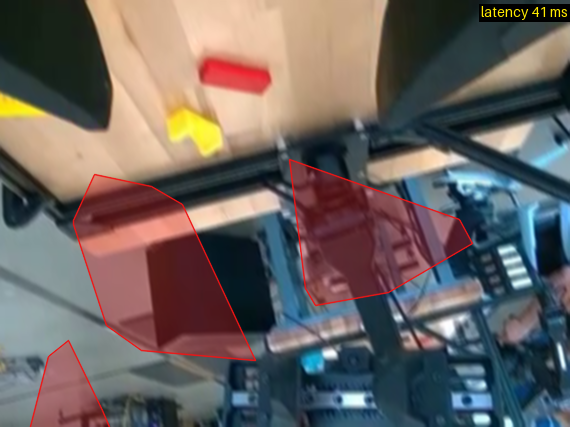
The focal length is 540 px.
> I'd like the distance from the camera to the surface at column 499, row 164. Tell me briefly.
Depth: 68.8 cm.
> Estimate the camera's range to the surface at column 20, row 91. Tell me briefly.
8.5 cm or so.
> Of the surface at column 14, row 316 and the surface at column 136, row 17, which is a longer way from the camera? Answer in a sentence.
The more distant is the surface at column 14, row 316.
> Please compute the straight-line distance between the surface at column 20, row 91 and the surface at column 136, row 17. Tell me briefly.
Roughly 43.4 cm.
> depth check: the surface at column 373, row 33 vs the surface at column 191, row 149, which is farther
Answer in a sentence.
The surface at column 191, row 149 sits farther back.
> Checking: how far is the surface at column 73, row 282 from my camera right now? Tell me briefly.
Depth: 310.8 cm.
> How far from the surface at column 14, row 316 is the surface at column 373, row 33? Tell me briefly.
roughly 346.7 cm
